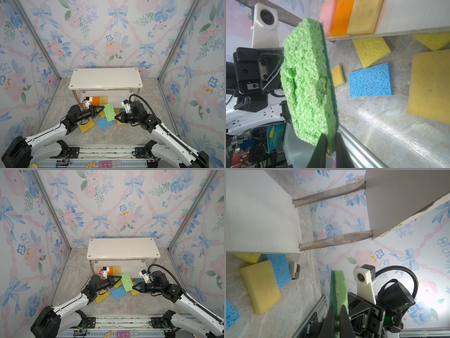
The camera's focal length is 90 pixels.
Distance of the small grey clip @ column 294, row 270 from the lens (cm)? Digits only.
37.0
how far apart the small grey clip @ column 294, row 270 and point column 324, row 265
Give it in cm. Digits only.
37.5
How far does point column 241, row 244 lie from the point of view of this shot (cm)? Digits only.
16.5
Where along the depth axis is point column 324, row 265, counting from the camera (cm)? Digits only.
73.8
